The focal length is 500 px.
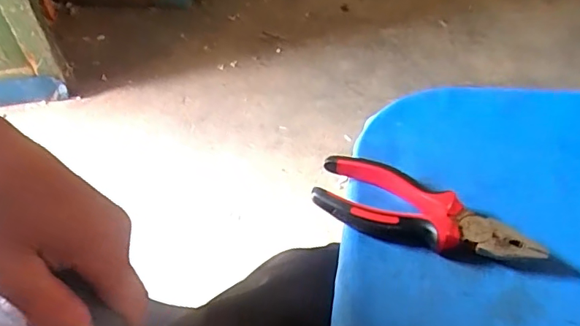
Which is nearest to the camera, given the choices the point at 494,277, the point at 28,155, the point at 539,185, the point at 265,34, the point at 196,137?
the point at 28,155

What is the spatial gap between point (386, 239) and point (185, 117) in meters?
1.087

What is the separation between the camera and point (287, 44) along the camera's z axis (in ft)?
5.224

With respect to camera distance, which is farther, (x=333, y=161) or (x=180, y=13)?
(x=180, y=13)

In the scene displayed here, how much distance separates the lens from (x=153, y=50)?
5.266 feet

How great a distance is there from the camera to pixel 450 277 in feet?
1.093

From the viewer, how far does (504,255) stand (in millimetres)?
333

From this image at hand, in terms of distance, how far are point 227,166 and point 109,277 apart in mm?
957

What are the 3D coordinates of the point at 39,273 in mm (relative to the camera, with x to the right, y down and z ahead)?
(-129, 57, 257)

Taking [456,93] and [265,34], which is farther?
[265,34]

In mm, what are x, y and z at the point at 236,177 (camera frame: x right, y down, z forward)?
(-129, 36, 1201)

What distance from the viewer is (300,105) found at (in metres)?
1.368

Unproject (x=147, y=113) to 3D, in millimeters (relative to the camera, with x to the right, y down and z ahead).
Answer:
(-390, -135, 1373)

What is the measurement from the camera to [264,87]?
4.766ft

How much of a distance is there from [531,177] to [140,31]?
1.532 metres

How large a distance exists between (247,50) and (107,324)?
1368mm

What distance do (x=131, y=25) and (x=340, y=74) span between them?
747 millimetres

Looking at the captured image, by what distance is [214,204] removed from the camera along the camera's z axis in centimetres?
122.2

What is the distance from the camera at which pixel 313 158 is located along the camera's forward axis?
1.240 metres

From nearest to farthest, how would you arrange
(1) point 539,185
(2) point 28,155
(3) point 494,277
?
1. (2) point 28,155
2. (3) point 494,277
3. (1) point 539,185

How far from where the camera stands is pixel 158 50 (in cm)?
159.2

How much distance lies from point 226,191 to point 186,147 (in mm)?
186

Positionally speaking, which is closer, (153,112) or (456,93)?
(456,93)
